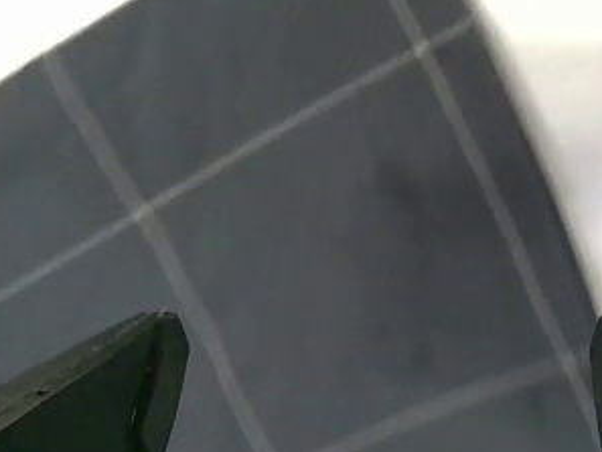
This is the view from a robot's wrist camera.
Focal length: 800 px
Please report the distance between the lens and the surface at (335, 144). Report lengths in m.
0.212

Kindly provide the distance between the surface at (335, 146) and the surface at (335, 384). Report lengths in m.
0.067

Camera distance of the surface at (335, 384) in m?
0.225

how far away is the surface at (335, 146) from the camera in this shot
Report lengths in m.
0.212

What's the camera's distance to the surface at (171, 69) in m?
0.224

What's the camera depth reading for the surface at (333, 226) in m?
0.216

